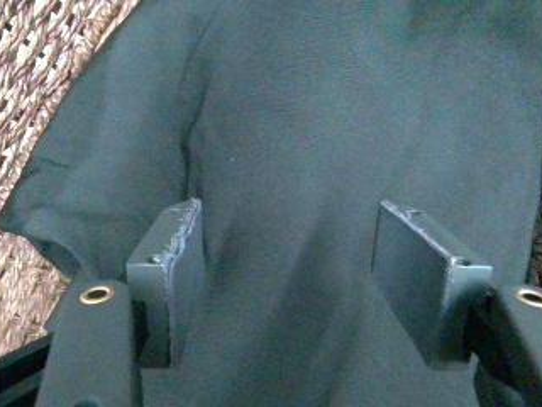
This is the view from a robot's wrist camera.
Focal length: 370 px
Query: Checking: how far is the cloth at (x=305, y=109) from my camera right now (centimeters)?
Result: 13.1
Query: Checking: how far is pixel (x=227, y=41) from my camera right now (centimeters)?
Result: 13.3
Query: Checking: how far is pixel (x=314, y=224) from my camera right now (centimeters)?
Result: 13.3
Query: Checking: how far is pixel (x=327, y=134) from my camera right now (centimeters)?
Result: 13.2
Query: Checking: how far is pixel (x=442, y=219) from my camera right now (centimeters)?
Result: 14.0
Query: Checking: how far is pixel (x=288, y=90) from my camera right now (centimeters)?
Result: 13.0
